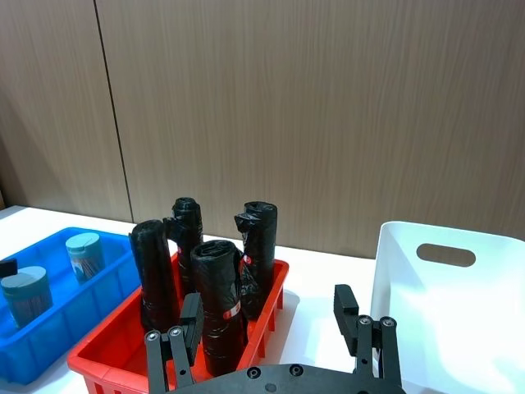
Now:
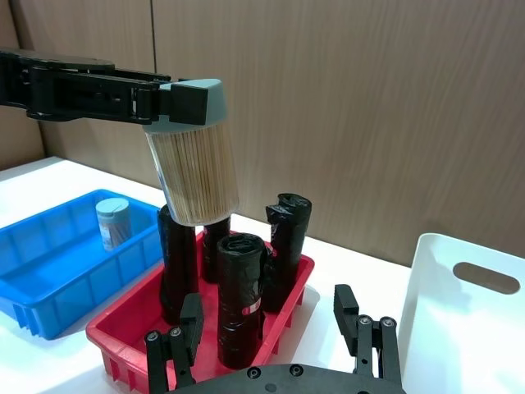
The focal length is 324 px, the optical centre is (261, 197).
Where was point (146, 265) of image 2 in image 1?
[123, 295]
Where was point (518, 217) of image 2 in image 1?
[463, 197]
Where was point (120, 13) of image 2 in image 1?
[72, 56]
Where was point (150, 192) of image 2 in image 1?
[120, 225]
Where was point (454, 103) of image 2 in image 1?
[390, 103]
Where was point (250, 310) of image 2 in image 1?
[231, 314]
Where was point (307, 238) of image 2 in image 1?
[278, 245]
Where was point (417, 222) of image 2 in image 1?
[378, 215]
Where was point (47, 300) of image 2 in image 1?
[23, 340]
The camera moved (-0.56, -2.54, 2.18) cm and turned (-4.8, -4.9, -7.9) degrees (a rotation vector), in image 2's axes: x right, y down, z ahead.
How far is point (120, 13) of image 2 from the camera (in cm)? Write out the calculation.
In image 1: (72, 56)
Lens distortion: small
Without the rotation = (72, 56) rotated by (4.8, 4.9, 7.9) degrees = (123, 6)
Parallax in y = 6 − 13 = -7 px, too small to triangulate
Estimated depth ≈ 63.2 cm
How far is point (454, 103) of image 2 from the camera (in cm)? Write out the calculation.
In image 1: (390, 103)
Lens distortion: small
Without the rotation = (390, 103) rotated by (4.8, 4.9, 7.9) degrees = (442, 90)
Parallax in y = 90 − 103 = -13 px
Pixels from centre = 90 − 197 = -107 px
Depth = (focal length × move down − pixels from centre × move ahead) ÷ parallax = (324 × (-2.54) − (-107) × 2.18) ÷ (-13) = (-822.96 − (-233.26)) ÷ (-13) = -589.7 ÷ (-13) = 45.4 cm
